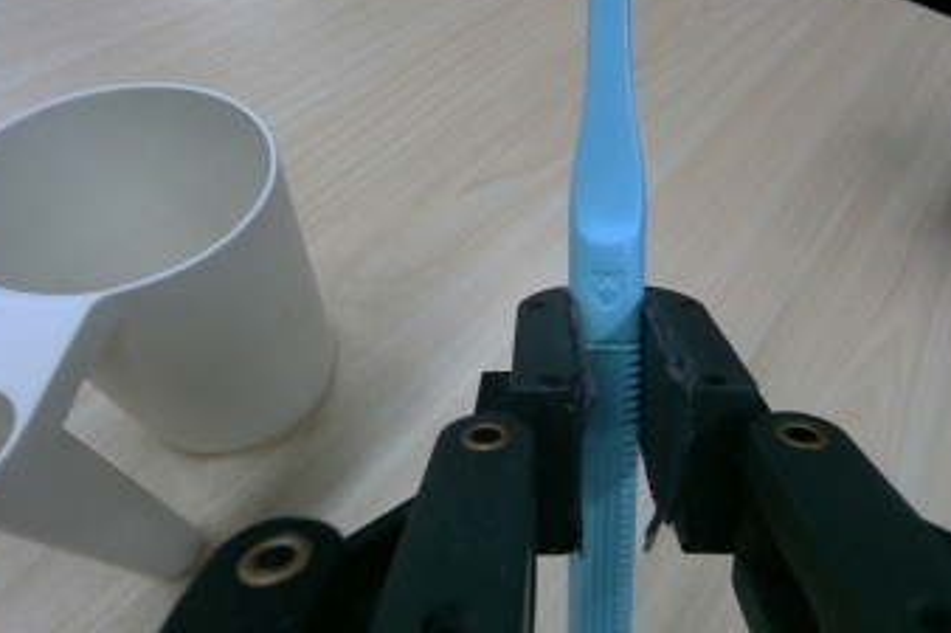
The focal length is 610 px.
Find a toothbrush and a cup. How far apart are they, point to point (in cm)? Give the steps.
Toothbrush: pixel (609, 164), depth: about 8.9 cm
Cup: pixel (136, 246), depth: about 19.9 cm
Offset in the image plane: about 14.5 cm
Depth offset = 19.9 - 8.9 = 11.0 cm
Total distance = sqrt(offset in the image plane^2 + depth offset^2) = sqrt(14.5^2 + 11.0^2) = 18.2 cm
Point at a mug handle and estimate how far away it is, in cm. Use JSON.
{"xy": [46, 493], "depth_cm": 11.9}
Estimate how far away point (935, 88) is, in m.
0.39
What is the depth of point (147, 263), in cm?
20.5
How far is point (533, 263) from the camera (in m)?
0.27
